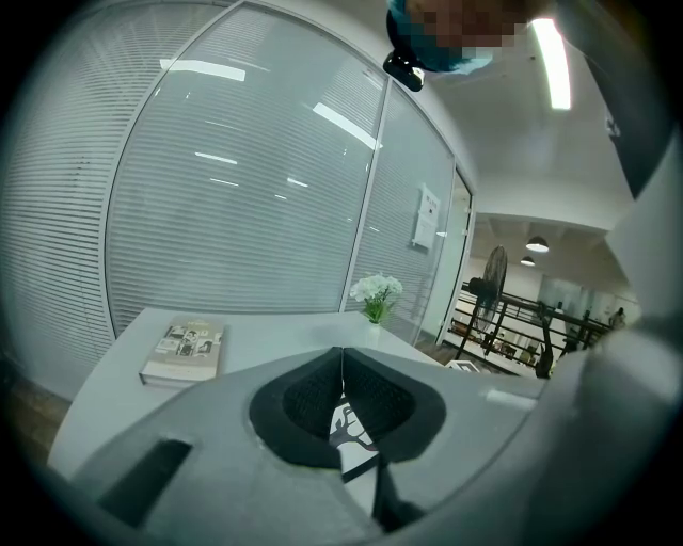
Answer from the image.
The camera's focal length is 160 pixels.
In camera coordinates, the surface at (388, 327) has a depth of 1.20m.
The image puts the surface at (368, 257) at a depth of 0.91m.
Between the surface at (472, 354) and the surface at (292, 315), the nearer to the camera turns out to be the surface at (292, 315).
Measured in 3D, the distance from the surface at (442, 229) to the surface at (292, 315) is 1.49m.
